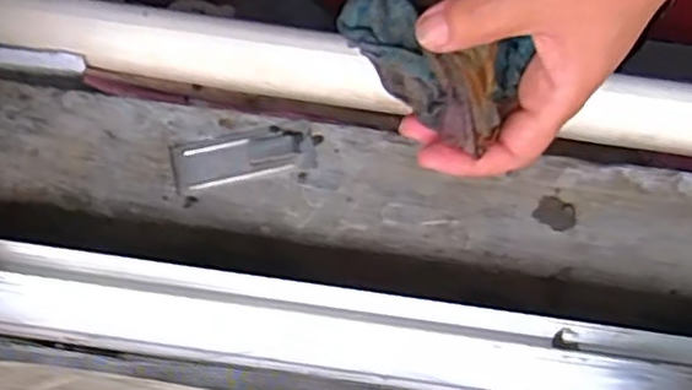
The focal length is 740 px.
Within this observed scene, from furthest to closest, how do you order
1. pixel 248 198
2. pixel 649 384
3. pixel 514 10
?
1. pixel 248 198
2. pixel 649 384
3. pixel 514 10

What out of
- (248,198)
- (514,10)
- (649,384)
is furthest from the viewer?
(248,198)

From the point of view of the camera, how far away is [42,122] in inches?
16.86

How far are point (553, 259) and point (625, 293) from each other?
4.2 centimetres

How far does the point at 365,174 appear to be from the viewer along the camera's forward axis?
42.2cm

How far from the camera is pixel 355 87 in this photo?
0.448m

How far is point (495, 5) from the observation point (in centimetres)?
28.5

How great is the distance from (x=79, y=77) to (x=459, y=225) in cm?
25.4

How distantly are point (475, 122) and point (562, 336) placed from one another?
14.2 cm

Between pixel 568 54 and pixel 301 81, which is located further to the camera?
pixel 301 81

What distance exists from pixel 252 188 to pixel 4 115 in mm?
151

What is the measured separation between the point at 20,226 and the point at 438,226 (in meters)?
0.231

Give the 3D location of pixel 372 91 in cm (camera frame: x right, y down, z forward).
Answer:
(1.6, -6.2, 44.6)

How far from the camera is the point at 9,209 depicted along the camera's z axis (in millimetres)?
411

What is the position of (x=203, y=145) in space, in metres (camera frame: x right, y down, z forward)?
(-0.082, -0.029, 0.426)

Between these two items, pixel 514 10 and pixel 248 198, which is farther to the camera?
pixel 248 198

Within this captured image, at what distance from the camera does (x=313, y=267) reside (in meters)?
0.404

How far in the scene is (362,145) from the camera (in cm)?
42.7

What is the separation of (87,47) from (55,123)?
0.057m

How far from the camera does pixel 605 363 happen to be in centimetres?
37.9

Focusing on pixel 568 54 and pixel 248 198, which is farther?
pixel 248 198

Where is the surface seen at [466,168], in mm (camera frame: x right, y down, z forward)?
(53, -12, 325)

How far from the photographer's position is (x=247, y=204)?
0.418m
